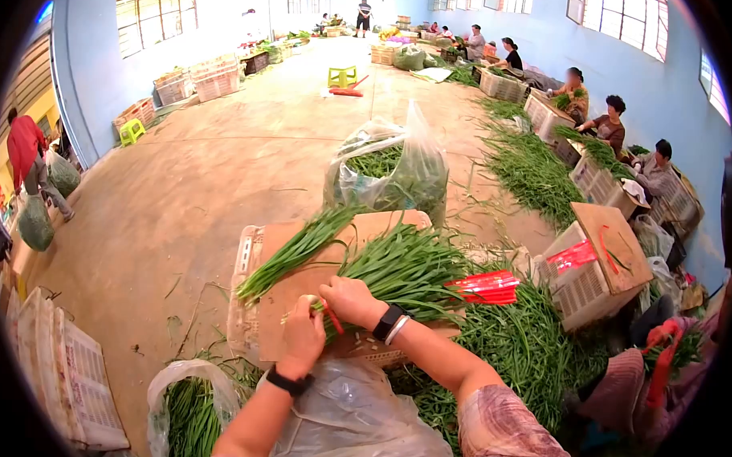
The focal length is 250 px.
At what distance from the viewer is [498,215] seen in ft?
4.17

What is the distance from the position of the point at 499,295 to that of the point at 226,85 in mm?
3245

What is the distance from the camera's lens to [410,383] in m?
0.67

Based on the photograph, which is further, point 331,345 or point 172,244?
point 172,244

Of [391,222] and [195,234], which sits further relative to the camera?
[195,234]

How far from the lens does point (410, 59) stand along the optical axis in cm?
287.4

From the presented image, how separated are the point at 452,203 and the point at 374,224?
786 mm

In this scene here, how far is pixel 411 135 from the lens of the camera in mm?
759

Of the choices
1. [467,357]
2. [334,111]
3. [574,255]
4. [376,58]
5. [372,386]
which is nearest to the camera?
[467,357]

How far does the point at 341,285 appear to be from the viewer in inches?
16.42

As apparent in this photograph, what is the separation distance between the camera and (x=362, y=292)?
40.6 centimetres

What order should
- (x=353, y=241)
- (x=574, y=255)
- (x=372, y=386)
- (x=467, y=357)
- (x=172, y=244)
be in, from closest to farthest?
(x=467, y=357) → (x=372, y=386) → (x=353, y=241) → (x=574, y=255) → (x=172, y=244)

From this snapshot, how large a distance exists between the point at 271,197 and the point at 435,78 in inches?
117.40

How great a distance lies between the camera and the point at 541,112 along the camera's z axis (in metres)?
1.92

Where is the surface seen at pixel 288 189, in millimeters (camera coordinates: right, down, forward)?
(-433, -215, 1323)

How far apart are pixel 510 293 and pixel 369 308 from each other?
40.5 centimetres

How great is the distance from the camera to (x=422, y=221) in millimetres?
721

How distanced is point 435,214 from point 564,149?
2.13m

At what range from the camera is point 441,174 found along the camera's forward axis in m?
0.82

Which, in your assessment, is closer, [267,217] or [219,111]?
[267,217]

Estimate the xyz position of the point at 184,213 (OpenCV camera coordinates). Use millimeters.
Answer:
(-1003, -70, 1092)

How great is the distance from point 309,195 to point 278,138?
68.5cm

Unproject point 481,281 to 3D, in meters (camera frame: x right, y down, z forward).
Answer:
(0.296, 0.140, 0.576)
